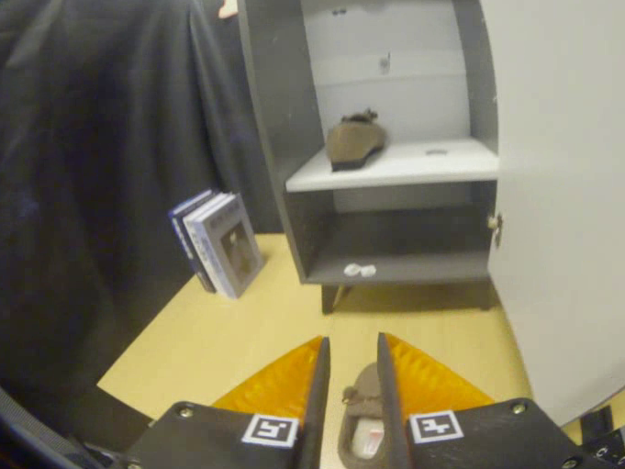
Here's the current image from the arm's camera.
lens-to-dark grey shoe cabinet seen at 274,107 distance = 41.6 cm
the dark grey shoe cabinet seen at 274,107 to the spot at 255,277 straight line = 53.1 cm
range the spot at 232,108 to the spot at 161,122 = 23.4 cm
distance between the spot at 291,297 and the spot at 401,239 = 30.3 cm
the spot at 401,239 camera range = 62.7 cm
